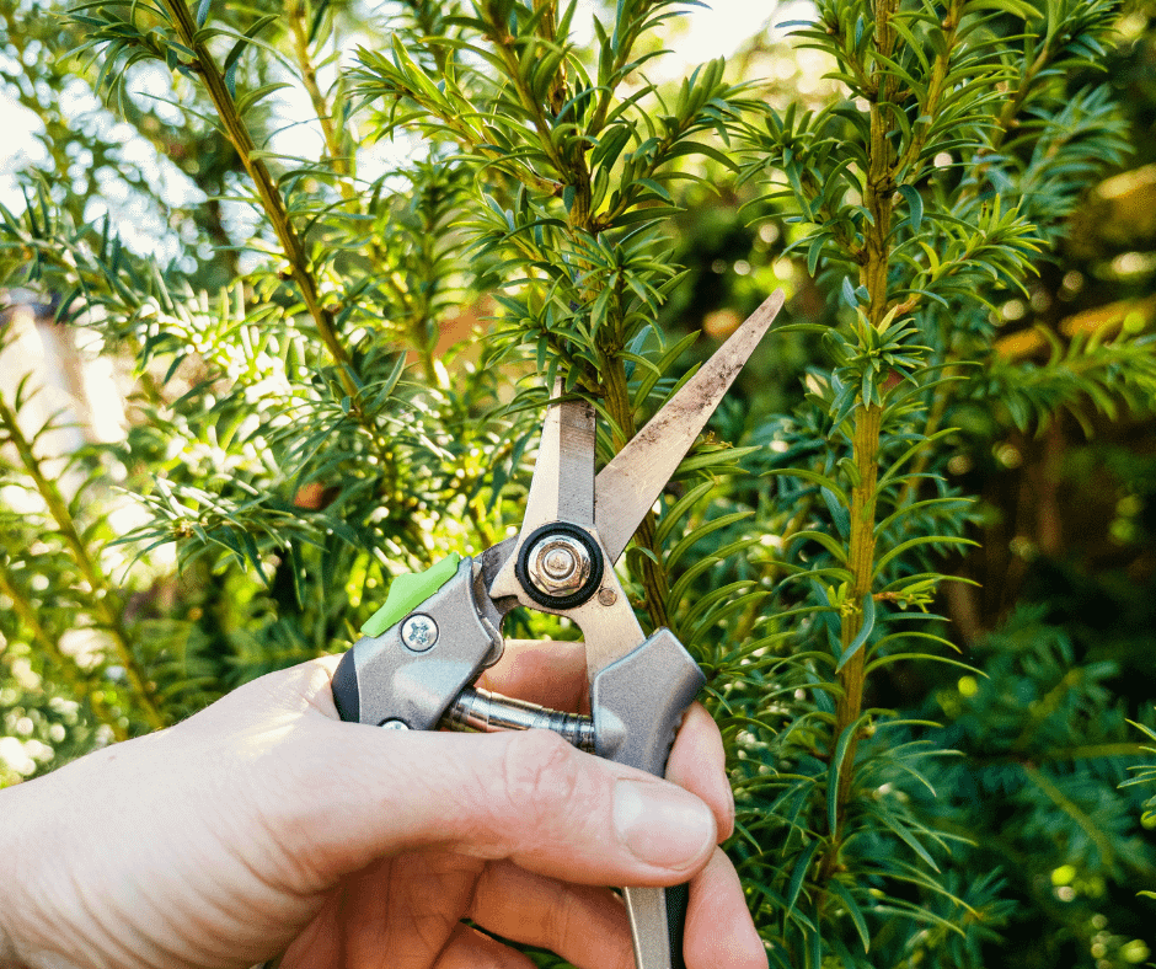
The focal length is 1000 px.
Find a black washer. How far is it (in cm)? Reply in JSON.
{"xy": [585, 585], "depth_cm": 17.1}
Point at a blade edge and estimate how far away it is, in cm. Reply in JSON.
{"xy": [670, 434], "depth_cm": 16.4}
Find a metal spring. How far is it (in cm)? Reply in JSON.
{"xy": [515, 717], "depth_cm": 17.5}
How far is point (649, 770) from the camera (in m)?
0.172
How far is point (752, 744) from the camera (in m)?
0.198
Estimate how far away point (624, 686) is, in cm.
16.9
